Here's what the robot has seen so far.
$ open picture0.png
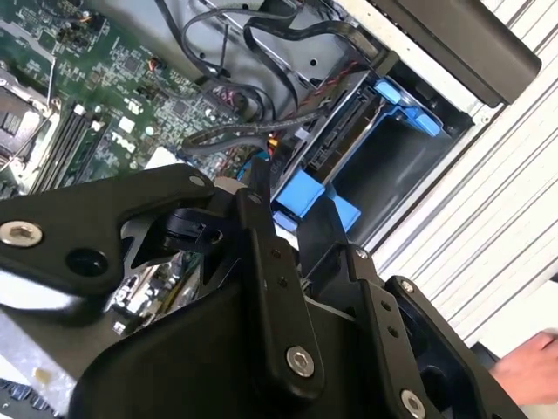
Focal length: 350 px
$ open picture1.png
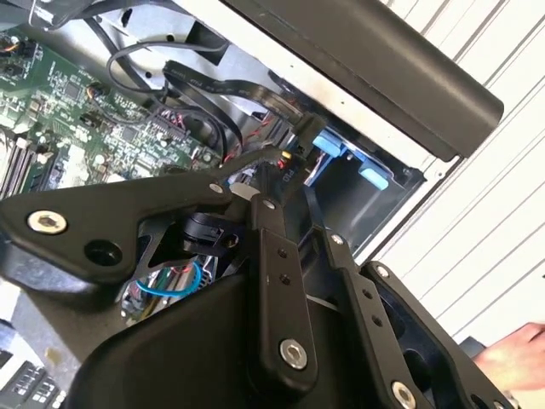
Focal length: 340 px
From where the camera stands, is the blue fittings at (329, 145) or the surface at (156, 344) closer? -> The surface at (156, 344) is nearer.
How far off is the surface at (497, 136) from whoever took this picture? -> 31.9 centimetres from the camera.
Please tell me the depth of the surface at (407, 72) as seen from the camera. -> 14.9 centimetres from the camera.
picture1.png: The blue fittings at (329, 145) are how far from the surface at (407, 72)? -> I get 4.8 centimetres.
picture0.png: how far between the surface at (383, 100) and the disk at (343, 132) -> About 3.1 centimetres apart.
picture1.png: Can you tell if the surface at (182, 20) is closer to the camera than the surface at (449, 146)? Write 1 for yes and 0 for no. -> 0
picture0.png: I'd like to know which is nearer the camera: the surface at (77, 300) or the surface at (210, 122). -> It's the surface at (77, 300).
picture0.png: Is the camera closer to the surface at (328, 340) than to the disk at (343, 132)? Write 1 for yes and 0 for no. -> 1
